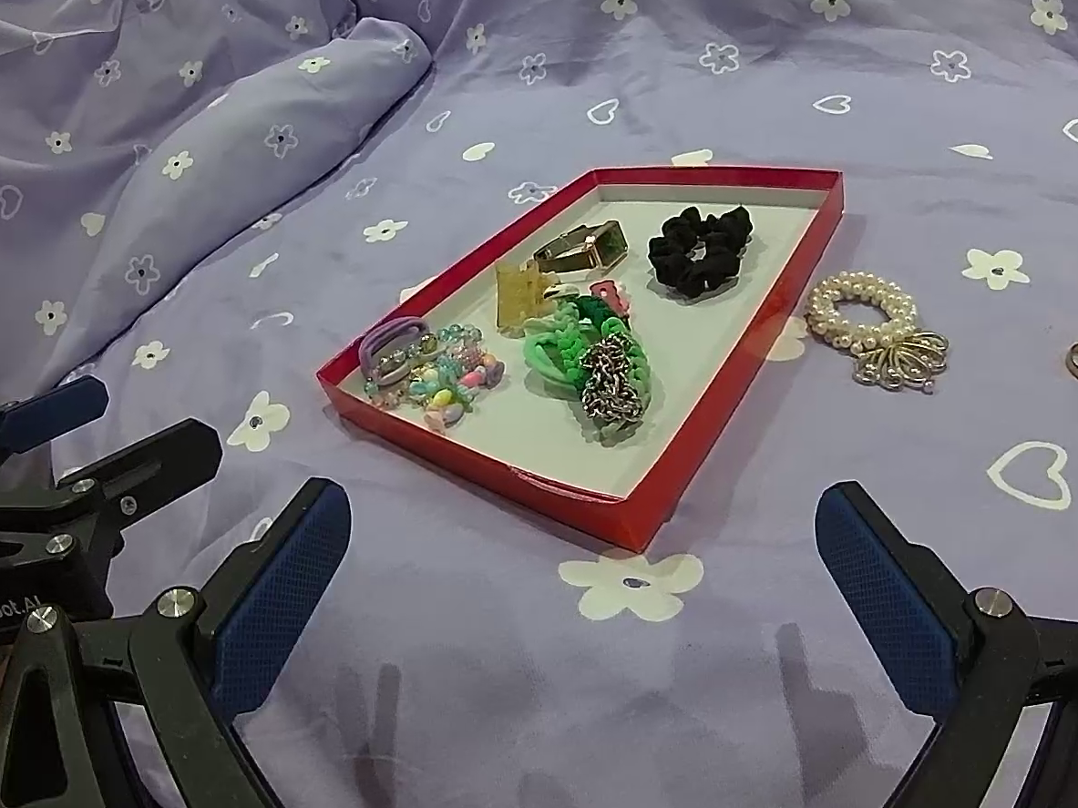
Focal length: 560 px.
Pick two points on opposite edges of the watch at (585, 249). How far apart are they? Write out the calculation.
True size ≈ 6.6 cm
Edges: (534, 259), (626, 241)
Size in pixels = √((626 − 534)² + (259 − 241)²) = 94 px
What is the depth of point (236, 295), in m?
0.467
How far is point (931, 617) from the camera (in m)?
0.063
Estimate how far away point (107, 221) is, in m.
0.506
